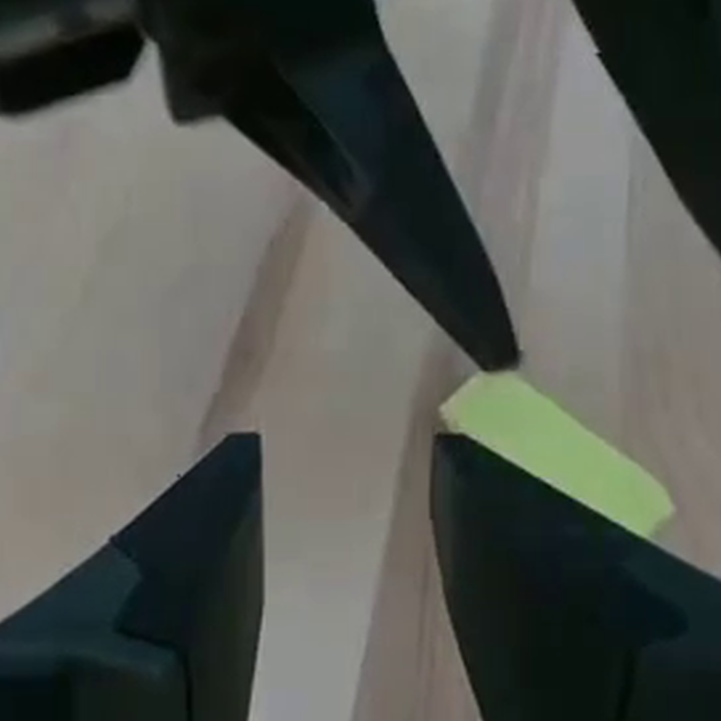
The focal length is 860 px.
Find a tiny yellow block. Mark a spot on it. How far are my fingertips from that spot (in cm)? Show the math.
Where the fingertips would meet: pixel (351, 477), depth ≈ 11.0 cm
Tiny yellow block: pixel (497, 409), depth ≈ 19.9 cm
Ahead = object depth - fingertip depth = 19.9 - 11.0 = 8.9 cm
Right of the fingertips ≈ 4.2 cm
Down from the fingertips ≈ 0.0 cm
Total distance = √(ahead² + right² + down²) = √(8.9² + 4.2² + 0.0²) = 9.8 cm
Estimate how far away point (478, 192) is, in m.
0.247
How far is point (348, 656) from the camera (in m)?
0.169
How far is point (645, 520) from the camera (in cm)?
18.1
